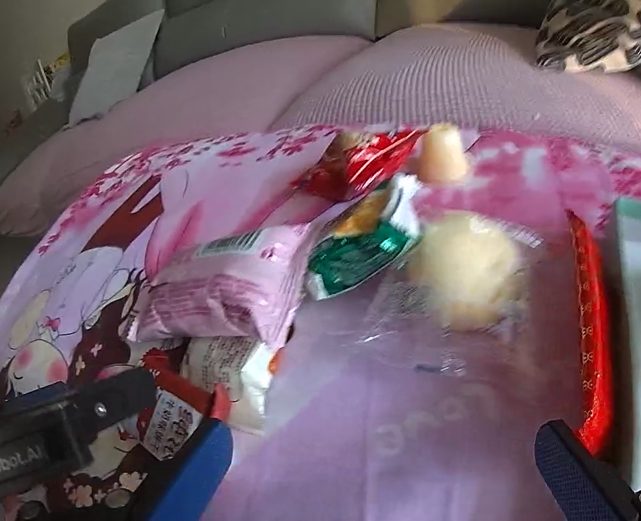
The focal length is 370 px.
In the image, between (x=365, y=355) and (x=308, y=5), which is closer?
(x=365, y=355)

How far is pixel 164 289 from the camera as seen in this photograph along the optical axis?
0.568 feet

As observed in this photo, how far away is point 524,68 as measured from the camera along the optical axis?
0.354 metres

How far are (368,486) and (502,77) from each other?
16.85 inches

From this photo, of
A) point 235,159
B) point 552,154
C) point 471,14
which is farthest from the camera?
point 471,14

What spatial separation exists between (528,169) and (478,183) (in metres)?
0.044

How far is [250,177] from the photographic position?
0.311m

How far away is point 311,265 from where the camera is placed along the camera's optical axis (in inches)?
6.99

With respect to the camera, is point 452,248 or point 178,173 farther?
point 178,173

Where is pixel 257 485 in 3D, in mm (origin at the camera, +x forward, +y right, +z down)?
(138, -32, 97)

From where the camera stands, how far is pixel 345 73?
481 millimetres

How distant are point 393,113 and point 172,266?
0.277m

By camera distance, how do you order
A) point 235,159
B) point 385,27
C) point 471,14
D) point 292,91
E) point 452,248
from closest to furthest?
point 452,248 < point 235,159 < point 292,91 < point 471,14 < point 385,27

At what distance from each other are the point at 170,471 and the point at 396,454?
94 millimetres

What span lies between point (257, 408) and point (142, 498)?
97mm

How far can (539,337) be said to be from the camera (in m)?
0.148

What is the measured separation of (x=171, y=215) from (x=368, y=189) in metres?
0.170

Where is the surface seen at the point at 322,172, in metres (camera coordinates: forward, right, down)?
(0.255, 0.000, -0.063)

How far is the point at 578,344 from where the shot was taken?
139 mm

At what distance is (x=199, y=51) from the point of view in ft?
3.101

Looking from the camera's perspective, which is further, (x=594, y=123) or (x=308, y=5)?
(x=308, y=5)

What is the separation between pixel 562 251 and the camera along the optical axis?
179 mm

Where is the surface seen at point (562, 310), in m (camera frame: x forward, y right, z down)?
(0.154, 0.122, 0.022)
